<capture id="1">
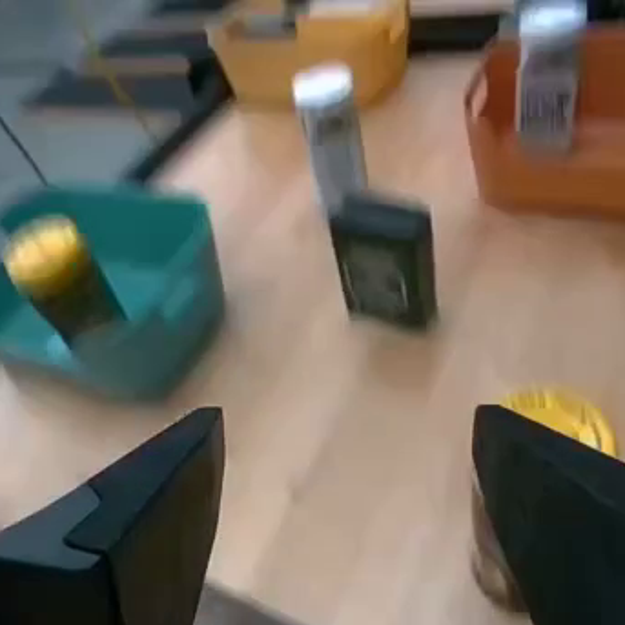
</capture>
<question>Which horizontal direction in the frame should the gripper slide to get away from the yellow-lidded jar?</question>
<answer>right</answer>
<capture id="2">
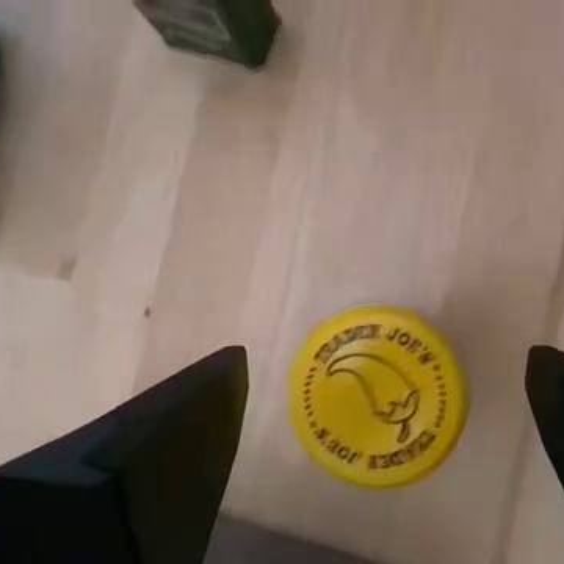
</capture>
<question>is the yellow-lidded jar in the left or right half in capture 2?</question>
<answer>right</answer>
